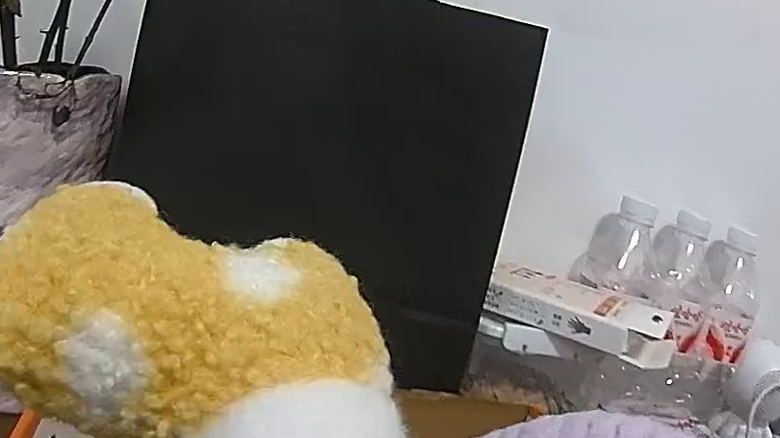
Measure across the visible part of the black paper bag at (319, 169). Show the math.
Actual span: about 25.1 cm
Opposite edges: (122, 123), (504, 213)
Span in the image = sqrt((504 - 122)^2 + (213 - 123)^2) = 392 px
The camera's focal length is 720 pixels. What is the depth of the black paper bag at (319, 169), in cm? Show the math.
Distance = focal length * actual span / span in the image = 720 * 25.1 / 392 = 46.1 cm
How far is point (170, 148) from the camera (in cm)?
43.6
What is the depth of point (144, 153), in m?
0.436
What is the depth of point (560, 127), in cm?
55.7
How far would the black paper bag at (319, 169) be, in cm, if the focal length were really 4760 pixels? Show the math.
Distance = focal length * actual span / span in the image = 4760 * 25.1 / 392 = 304.8 cm
